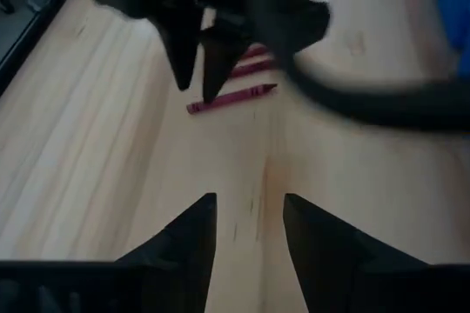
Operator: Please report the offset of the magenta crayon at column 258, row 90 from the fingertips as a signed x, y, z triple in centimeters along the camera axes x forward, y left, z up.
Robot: (17.0, -2.1, 8.6)
